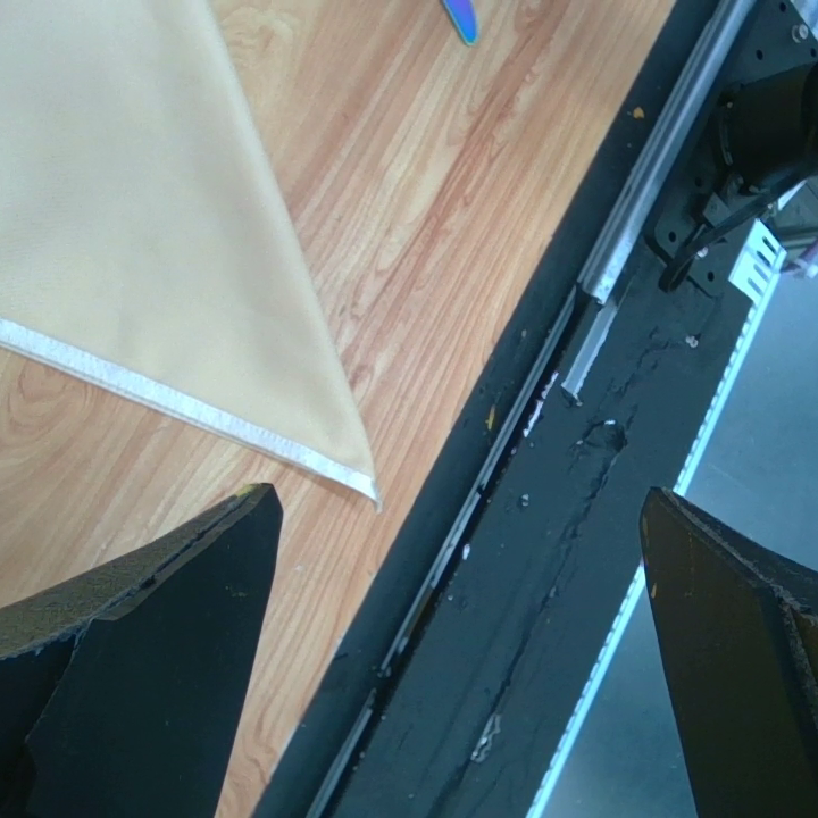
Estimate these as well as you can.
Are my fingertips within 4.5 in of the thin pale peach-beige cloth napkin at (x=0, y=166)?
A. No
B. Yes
A
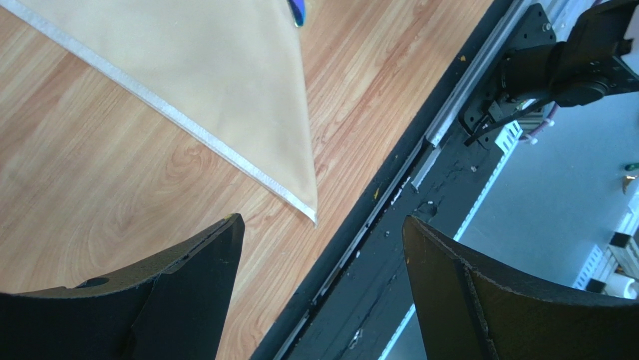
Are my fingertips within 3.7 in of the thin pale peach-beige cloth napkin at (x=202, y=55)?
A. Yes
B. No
B
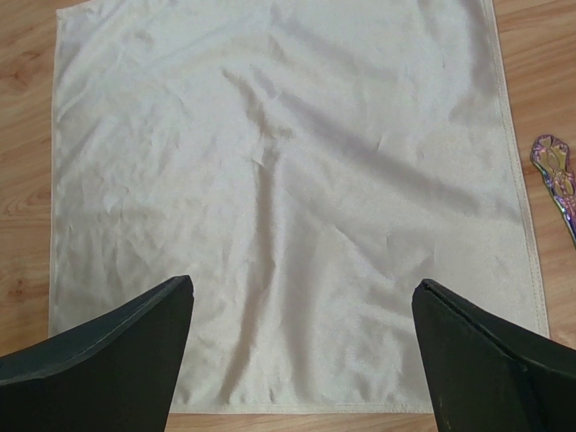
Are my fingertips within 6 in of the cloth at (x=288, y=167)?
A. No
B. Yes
A
